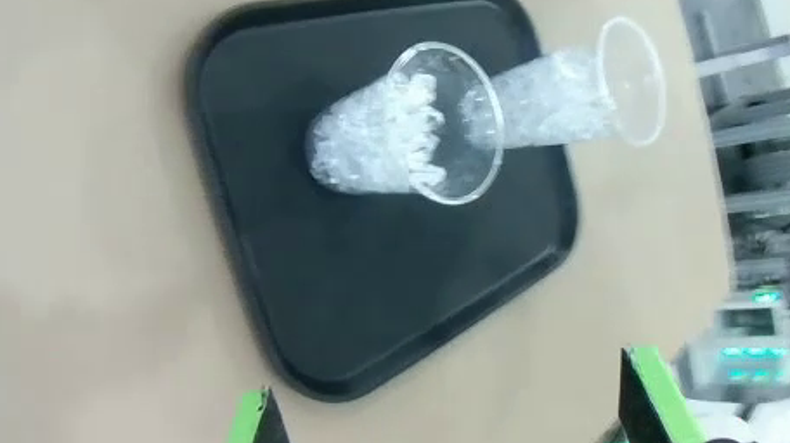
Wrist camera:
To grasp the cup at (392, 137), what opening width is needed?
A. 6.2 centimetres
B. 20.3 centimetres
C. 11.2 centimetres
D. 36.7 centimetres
C
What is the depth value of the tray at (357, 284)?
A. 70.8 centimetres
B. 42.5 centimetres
B
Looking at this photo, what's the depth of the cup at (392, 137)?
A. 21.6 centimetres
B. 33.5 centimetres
B
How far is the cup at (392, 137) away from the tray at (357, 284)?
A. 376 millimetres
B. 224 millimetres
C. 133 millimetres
C
